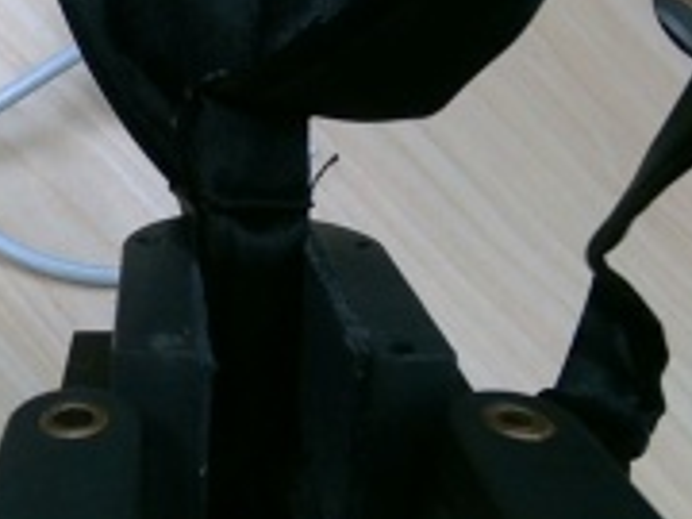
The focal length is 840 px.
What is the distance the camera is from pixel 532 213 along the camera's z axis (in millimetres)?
310

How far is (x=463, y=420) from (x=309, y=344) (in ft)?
0.07

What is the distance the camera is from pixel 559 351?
29.5cm

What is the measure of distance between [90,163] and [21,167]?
0.069ft

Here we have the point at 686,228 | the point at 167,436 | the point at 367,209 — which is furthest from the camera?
the point at 686,228

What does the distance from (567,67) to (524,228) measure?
75 millimetres

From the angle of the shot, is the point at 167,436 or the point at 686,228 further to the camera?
the point at 686,228

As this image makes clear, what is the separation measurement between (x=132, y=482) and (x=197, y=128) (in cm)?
4.5

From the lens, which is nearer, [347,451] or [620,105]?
[347,451]

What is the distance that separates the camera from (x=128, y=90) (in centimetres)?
9.7

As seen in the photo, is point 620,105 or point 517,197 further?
point 620,105

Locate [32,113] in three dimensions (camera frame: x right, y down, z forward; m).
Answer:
(-0.096, -0.045, 0.244)

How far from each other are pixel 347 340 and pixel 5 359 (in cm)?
16.6

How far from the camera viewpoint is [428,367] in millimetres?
80

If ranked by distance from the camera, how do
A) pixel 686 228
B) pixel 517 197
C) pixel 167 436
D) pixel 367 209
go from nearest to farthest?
pixel 167 436 → pixel 367 209 → pixel 517 197 → pixel 686 228

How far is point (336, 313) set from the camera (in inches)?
3.38

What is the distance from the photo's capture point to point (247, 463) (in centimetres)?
9.8

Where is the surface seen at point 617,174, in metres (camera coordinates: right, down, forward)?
(0.096, -0.031, 0.332)

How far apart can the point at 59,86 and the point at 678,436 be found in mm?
232

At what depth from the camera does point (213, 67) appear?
0.314 feet

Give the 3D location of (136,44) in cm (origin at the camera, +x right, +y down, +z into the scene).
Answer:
(-2.5, -2.5, 9.6)

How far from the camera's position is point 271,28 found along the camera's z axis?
0.315ft

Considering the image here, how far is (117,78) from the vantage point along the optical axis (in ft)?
0.32
